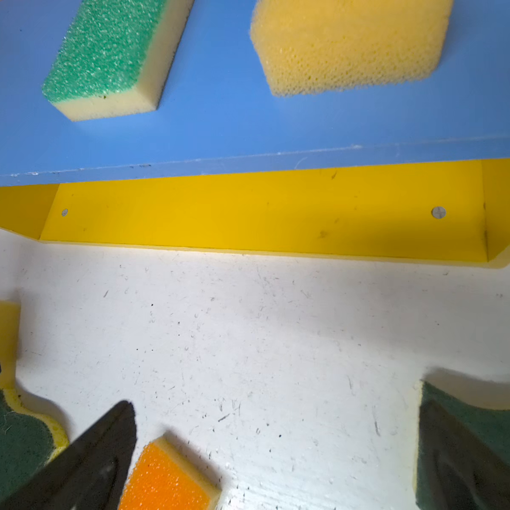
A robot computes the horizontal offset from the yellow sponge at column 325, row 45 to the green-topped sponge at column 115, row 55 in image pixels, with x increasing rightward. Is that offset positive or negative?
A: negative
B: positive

A: negative

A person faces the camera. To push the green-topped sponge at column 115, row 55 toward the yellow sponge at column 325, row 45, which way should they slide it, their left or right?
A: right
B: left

B: left

